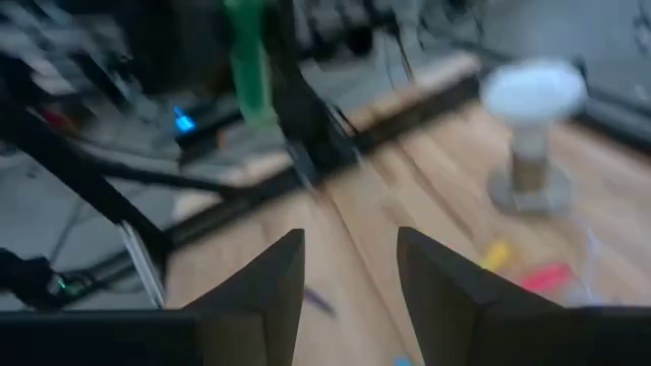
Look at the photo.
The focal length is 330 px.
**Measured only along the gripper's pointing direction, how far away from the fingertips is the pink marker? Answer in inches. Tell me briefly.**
8.3 inches.

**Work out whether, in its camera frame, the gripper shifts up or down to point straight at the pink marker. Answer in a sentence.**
Nudge it down.

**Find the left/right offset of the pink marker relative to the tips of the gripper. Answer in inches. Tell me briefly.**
Maybe 9.7 inches to the right.

